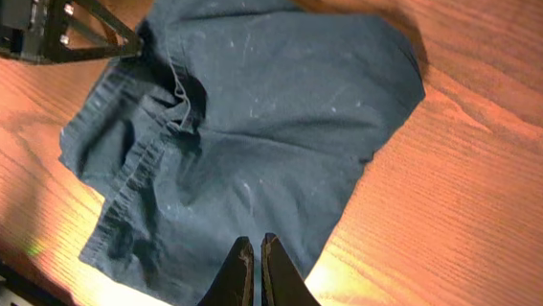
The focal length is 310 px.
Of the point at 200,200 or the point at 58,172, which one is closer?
the point at 200,200

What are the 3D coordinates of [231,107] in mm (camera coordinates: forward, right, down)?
(284, -37, -41)

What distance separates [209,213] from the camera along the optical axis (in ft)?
0.985

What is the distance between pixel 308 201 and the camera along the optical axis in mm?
284

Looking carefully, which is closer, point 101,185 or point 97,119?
point 97,119

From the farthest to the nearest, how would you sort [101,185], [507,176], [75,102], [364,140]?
[75,102], [101,185], [507,176], [364,140]

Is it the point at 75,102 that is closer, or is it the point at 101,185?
the point at 101,185

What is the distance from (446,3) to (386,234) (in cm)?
21.7

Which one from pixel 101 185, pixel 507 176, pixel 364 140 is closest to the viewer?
pixel 364 140

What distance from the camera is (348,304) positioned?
31.9cm

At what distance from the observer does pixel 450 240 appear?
298mm

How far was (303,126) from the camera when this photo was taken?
0.271 metres

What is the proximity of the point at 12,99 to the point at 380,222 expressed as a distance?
17.35 inches

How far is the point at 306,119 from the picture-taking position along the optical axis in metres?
0.265

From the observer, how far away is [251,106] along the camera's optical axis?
0.906ft

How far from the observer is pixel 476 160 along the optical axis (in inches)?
11.33

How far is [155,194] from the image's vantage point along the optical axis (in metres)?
0.314

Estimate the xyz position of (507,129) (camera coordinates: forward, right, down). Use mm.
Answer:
(282, 207, -20)

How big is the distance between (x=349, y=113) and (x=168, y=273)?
0.800 ft

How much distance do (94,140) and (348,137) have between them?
0.792ft

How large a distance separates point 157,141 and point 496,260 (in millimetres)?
336

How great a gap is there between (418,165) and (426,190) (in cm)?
2.4

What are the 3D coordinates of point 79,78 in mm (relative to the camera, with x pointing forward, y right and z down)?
(339, -218, -85)
